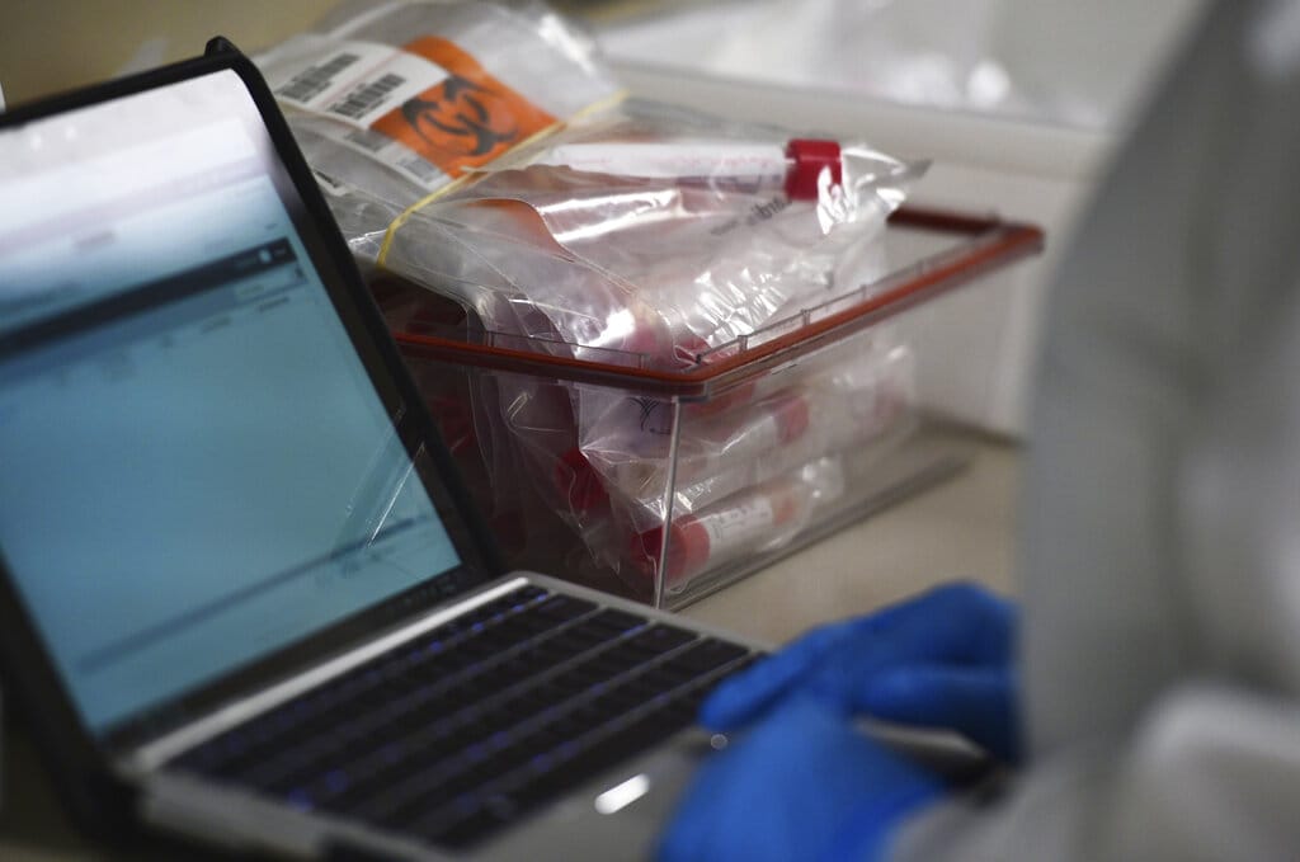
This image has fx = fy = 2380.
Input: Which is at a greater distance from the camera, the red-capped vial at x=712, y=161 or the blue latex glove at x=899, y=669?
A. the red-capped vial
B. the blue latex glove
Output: A
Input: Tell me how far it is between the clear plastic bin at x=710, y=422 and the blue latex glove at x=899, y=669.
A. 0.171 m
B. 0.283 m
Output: A
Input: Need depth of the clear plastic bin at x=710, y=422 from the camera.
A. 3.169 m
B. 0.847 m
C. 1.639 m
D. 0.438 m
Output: B
